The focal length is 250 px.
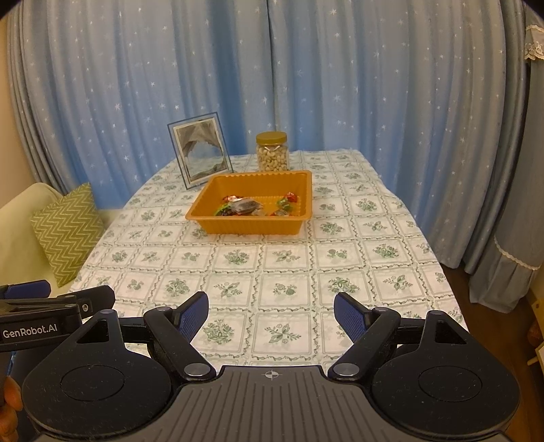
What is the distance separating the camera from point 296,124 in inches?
38.57

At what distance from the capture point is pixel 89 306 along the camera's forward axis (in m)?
0.135

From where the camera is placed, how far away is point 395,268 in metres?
0.431

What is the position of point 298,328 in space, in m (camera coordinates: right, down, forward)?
(0.041, 0.139, 0.362)

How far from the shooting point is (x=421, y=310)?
34.7 cm

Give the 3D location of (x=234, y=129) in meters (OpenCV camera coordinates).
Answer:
(-0.153, -0.449, 1.007)

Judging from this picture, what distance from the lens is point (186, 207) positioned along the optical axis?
0.679m

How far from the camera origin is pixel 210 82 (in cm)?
86.6

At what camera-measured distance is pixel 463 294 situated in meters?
1.164

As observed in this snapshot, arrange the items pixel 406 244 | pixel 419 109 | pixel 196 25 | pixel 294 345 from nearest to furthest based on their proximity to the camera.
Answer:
pixel 294 345, pixel 406 244, pixel 196 25, pixel 419 109

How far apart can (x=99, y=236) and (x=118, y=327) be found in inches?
47.25

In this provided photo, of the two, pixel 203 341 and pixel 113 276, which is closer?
pixel 203 341

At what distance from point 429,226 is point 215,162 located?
1.240 meters

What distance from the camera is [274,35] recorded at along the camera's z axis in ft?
2.367

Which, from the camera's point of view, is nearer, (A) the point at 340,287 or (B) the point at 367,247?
(A) the point at 340,287

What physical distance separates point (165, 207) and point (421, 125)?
1.024m

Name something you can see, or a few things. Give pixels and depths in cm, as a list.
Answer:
- orange tray (251, 226): 53.9 cm

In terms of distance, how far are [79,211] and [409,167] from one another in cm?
154.3
